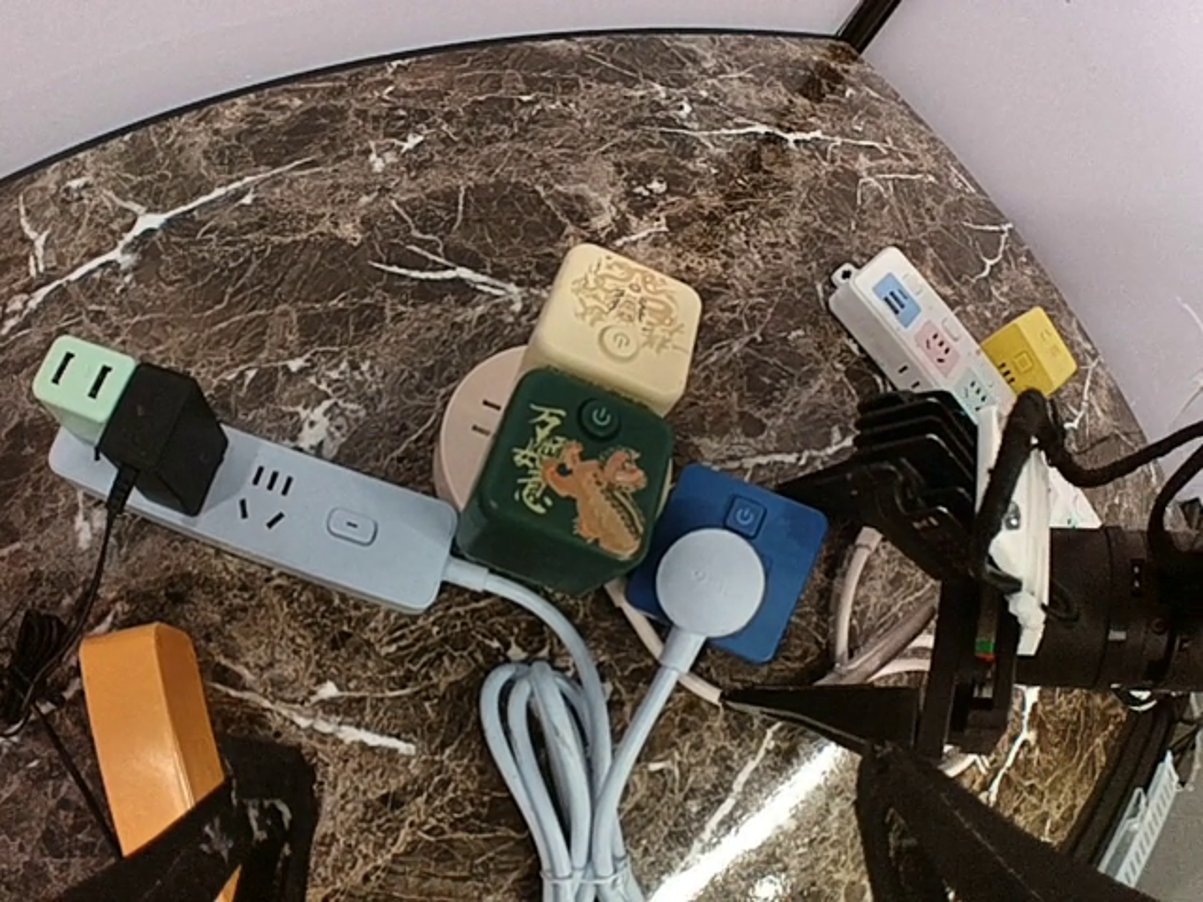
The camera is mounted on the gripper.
In the camera's frame, what displacement brings the yellow cube socket at (615, 327) to where the grey-white plug at (711, 574) is? Give left/right, up/down and forward/back. Measure in inches. Count right and up and forward as positive. Format: JSON
Answer: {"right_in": 1.2, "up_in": -3.3, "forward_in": -0.7}
Is the yellow cube socket narrow enough for the jaws at an opening of 1 in? Format: JSON
Answer: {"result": false}
